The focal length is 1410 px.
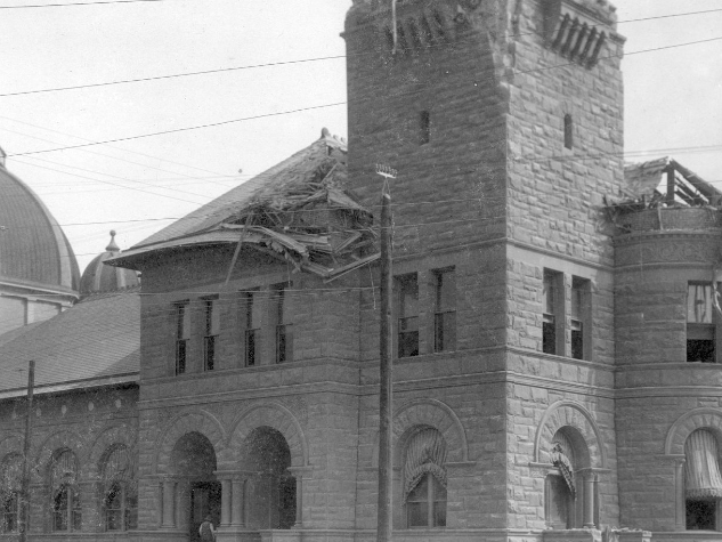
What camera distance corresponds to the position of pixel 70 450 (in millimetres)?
44319

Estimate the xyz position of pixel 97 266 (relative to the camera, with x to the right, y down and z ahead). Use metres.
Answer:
(-13.68, -0.24, 73.27)

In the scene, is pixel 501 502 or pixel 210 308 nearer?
pixel 501 502

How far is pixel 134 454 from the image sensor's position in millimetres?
41743

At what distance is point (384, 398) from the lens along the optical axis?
26.5 meters

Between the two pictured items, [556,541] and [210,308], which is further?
[210,308]

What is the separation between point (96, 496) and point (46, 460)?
301 cm

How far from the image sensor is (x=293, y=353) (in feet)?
113

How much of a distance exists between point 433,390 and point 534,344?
2568mm

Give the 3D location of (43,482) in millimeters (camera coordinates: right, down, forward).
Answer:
(-10110, 6730, 44990)

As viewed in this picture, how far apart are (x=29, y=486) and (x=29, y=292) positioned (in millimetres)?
27653

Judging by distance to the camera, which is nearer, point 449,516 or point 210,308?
point 449,516

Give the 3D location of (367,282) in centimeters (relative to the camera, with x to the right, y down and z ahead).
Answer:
(17, 28, 3466)

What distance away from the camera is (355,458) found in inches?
1340

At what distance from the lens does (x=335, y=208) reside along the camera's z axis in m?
34.1

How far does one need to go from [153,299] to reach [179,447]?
4.13m

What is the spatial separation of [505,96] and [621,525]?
1053 cm

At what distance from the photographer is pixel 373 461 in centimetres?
3367

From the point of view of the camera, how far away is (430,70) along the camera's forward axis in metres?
33.8

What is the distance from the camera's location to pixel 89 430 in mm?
43400

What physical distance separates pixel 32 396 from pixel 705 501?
20.2 m
